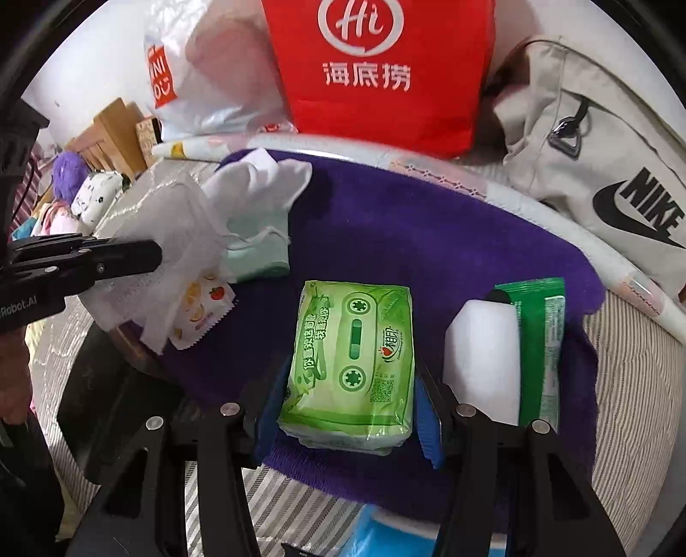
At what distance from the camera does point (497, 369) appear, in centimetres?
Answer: Estimated at 10.5 cm.
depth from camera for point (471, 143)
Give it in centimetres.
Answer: Maybe 22.3 cm.
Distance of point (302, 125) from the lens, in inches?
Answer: It's roughly 11.5 in from the lens.
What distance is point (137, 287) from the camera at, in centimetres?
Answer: 12.0 cm or so.
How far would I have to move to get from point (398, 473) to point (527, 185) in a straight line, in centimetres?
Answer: Close to 25.6 cm.
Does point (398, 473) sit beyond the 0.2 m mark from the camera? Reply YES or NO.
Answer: NO
